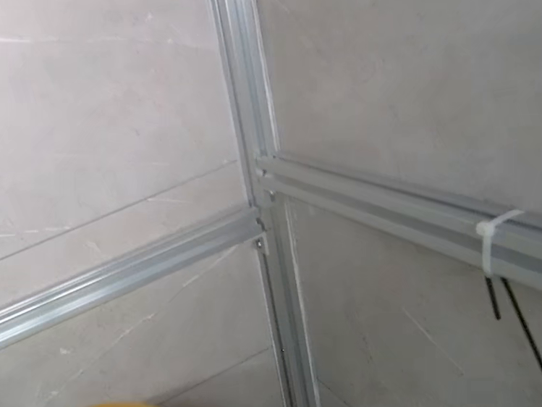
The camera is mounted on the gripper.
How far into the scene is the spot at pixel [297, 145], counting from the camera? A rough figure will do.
54 cm
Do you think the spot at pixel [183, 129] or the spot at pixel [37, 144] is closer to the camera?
the spot at pixel [37, 144]
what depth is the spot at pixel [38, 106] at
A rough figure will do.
44 cm
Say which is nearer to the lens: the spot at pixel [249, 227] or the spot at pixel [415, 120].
the spot at pixel [415, 120]
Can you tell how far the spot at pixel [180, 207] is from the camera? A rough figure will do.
56 cm
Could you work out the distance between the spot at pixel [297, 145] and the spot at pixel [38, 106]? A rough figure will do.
27 cm
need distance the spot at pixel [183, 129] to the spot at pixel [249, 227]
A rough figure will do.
14 cm
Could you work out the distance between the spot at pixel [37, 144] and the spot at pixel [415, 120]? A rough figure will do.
33 cm
